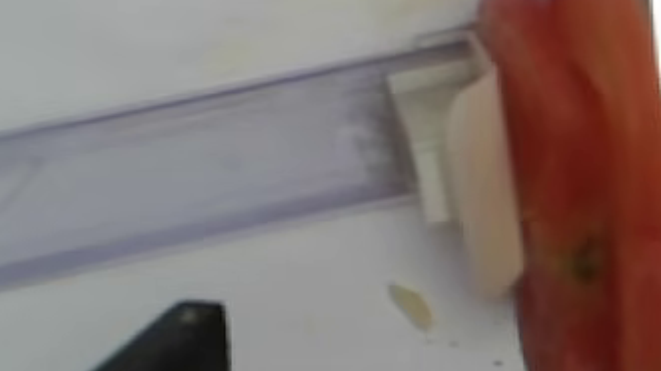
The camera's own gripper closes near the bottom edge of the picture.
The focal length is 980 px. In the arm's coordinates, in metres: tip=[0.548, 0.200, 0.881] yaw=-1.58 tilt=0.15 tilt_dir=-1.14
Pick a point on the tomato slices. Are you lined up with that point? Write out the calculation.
Tomato slices: at (590, 192)
Where the gripper would land: (418, 195)
Error right in the picture: about 0.028 m
Error up in the picture: about 0.004 m
Picture right, in the arm's axes = (cos(yaw), sin(yaw)) = (cos(-1.58), sin(-1.58)) = (-0.009, -1.000)
Picture up, in the arm's axes = (-sin(yaw), cos(yaw)) = (1.000, -0.009)
Move = error right * picture right + error up * picture up = 0.028 * (-0.009, -1.000) + 0.004 * (1.000, -0.009) = (0.004, -0.028) m
Goal = tip + move = (0.548, 0.200) + (0.004, -0.028) = (0.552, 0.172) m
Length of the move = sqrt(0.004^2 + (-0.028)^2) = 0.028 m
Lined up (within 0.02 m)? 0.028 >= 0.02, so no
